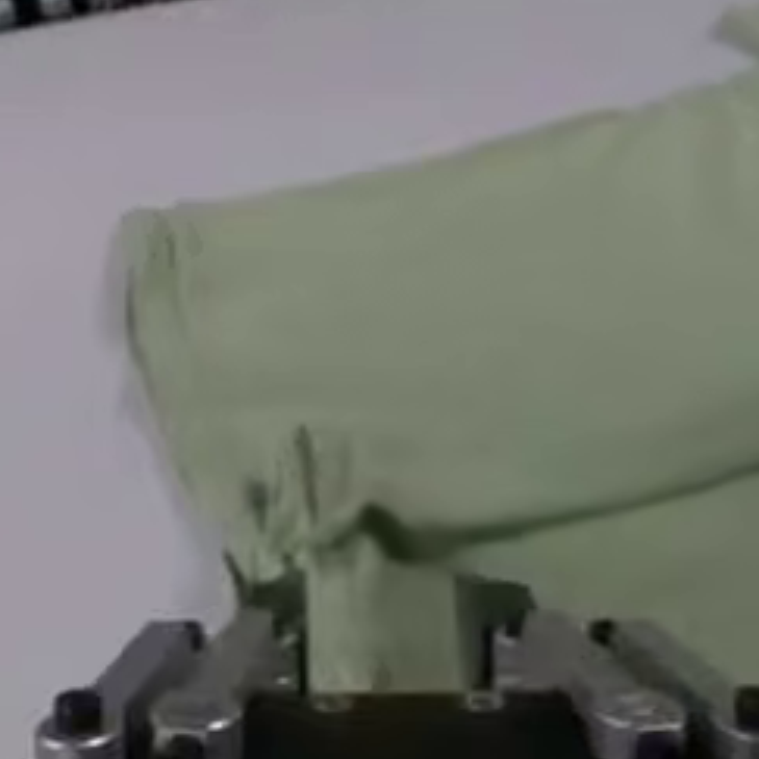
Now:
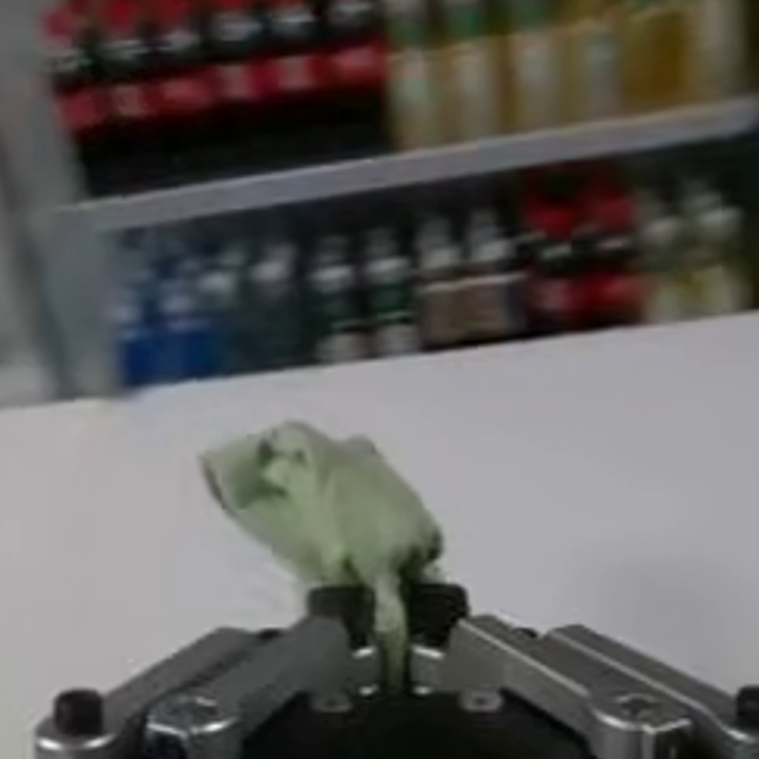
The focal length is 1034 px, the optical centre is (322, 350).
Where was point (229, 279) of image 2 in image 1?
out of view
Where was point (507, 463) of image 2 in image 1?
[74, 120]
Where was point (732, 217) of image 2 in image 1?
out of view
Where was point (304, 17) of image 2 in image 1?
out of view
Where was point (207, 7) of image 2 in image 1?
out of view
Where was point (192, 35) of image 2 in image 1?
out of view
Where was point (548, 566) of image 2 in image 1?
[93, 197]
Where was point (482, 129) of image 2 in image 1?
out of view
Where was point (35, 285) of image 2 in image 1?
out of view
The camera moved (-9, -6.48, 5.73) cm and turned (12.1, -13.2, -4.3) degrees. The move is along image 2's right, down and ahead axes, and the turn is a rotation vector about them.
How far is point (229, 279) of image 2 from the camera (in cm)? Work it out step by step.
Match in image 1: out of view, so can't triangulate
Depth by eye ≈ 139.3 cm
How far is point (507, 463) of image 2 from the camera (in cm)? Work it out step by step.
Match in image 1: (74, 120)
Lens distortion: small
Without the rotation = (74, 120) rotated by (-12.1, 13.2, 4.3) degrees = (329, 338)
Parallax in x = 329 - 507 = -178 px
Pixels from centre = 329 - 322 = 7 px
Depth = (focal length * move right - pixels from centre * move ahead) / parallax = (1034 * (-9) - 7 * 5.73) / (-178) = (-9306 - 40.11) / (-178) = -9346.11 / (-178) = 52.5 cm
